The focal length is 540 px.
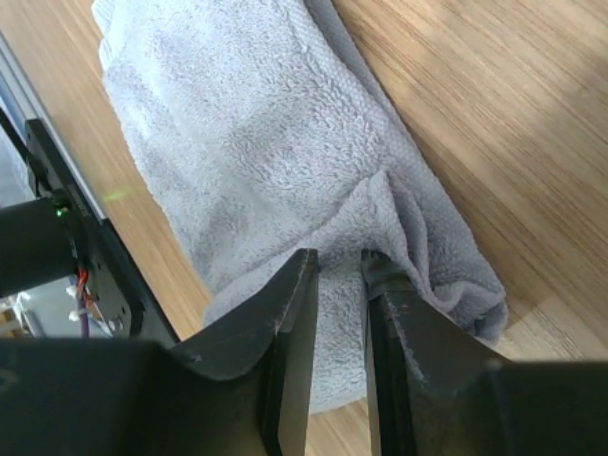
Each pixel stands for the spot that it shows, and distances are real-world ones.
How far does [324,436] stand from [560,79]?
18.0 centimetres

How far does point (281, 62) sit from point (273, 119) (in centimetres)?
1.8

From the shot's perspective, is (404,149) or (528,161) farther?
(404,149)

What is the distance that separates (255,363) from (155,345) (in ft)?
0.107

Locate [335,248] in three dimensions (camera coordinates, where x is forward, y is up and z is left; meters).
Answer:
(0.154, -0.006, -0.009)

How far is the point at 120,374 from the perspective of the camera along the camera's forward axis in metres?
0.035

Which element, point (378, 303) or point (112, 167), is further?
point (112, 167)

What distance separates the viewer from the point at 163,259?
1.061 feet

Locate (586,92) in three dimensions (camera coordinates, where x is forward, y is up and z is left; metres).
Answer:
(0.102, 0.027, -0.057)

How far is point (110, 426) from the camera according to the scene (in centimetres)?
3.3

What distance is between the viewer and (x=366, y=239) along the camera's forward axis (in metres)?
0.144

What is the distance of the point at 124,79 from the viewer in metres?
0.234

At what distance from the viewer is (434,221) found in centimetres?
13.8

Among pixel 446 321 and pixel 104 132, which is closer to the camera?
pixel 446 321

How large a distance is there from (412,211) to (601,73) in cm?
5.5

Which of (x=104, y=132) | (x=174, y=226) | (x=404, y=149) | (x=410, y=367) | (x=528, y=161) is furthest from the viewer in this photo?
(x=104, y=132)

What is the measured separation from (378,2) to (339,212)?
0.058 meters

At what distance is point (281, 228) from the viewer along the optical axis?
0.593ft

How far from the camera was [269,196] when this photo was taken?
0.591ft

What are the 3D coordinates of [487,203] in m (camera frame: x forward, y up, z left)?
(0.130, 0.006, -0.045)

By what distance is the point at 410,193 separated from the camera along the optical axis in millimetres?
139

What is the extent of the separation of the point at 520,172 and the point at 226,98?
102 millimetres

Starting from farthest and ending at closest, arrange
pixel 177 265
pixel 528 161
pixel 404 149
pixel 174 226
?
pixel 177 265
pixel 174 226
pixel 404 149
pixel 528 161
